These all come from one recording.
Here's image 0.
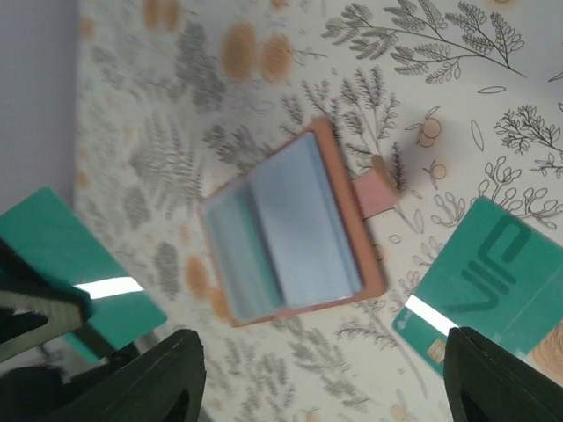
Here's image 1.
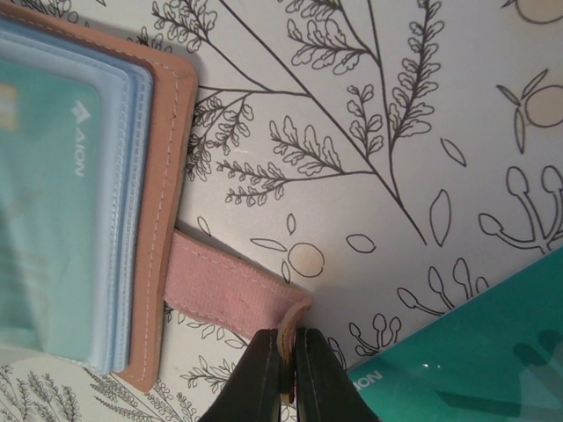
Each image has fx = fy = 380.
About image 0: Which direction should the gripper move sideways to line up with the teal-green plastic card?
Right
